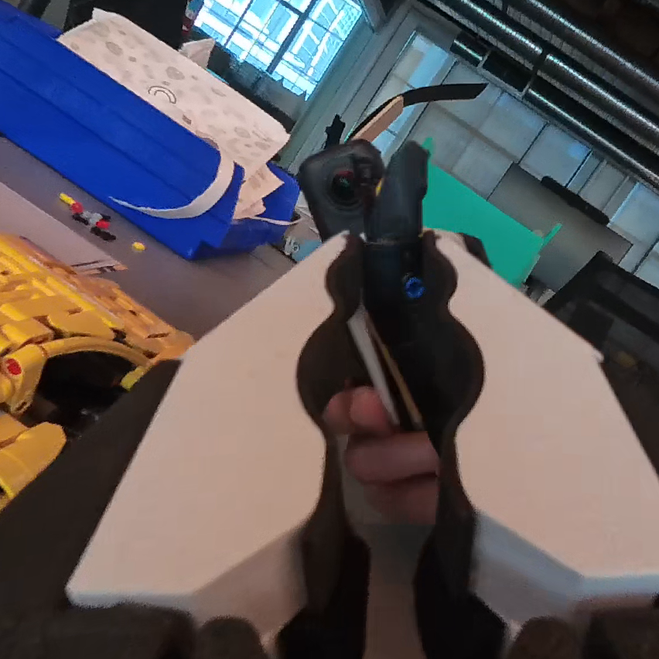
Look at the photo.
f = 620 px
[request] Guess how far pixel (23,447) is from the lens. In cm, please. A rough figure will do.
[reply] 18 cm
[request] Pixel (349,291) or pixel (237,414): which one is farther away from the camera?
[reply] pixel (349,291)
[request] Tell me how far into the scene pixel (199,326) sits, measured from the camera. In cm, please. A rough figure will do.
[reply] 47 cm
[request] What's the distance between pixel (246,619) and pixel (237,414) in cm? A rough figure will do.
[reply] 3 cm
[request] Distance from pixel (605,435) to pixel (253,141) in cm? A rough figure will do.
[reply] 68 cm
